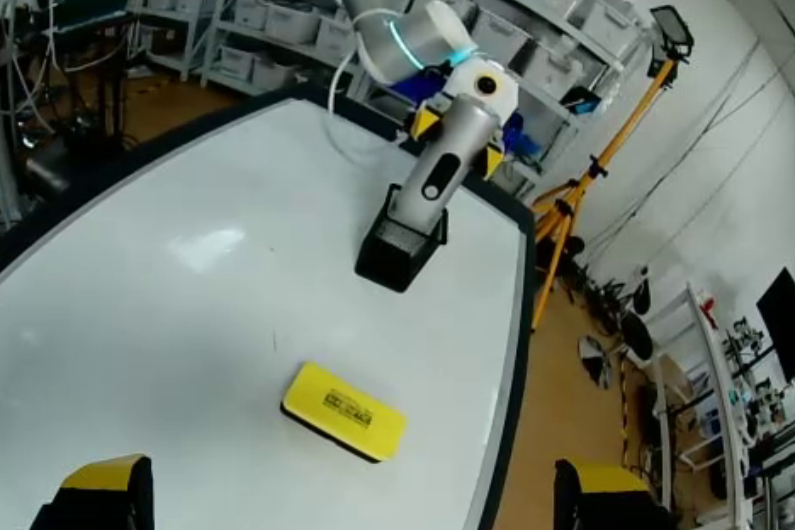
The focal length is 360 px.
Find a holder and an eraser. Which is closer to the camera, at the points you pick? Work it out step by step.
Holder: at (400, 250), depth ~ 40.3 cm
Eraser: at (342, 411), depth ~ 30.6 cm
Comparison: 30.6 < 40.3
Answer: eraser
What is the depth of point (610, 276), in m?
2.258
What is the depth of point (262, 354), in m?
0.338
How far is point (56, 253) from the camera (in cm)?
30.5
